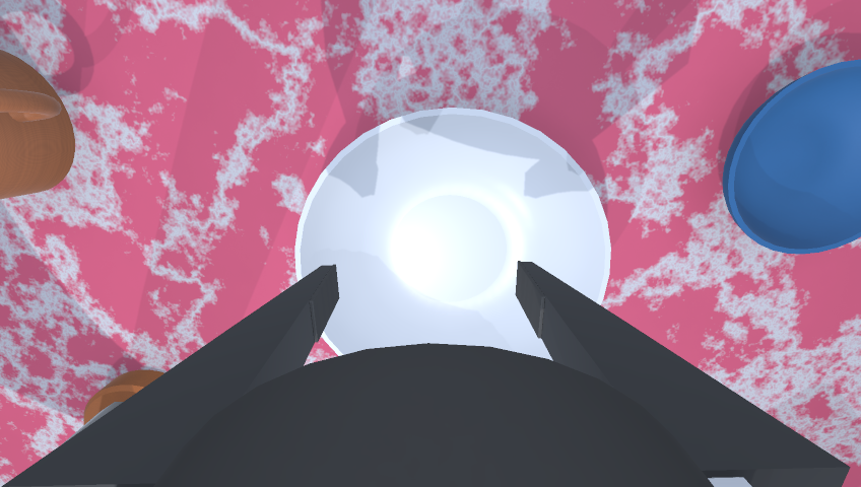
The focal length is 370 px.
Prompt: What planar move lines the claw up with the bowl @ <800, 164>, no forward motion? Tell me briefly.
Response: Roughly 22.0cm right and 4.3cm up.

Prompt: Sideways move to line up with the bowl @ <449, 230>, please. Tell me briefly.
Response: Approximately 1.5cm right.

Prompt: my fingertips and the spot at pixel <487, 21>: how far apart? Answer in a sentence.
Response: The spot at pixel <487, 21> is 14.6cm away.

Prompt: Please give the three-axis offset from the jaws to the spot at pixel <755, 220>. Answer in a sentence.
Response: 19.7cm right, 1.0cm up and 6.1cm forward to get there.

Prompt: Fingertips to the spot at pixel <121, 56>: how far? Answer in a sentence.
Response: The spot at pixel <121, 56> is 22.2cm away.

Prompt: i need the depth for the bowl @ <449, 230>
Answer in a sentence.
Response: The depth is 23.6cm.

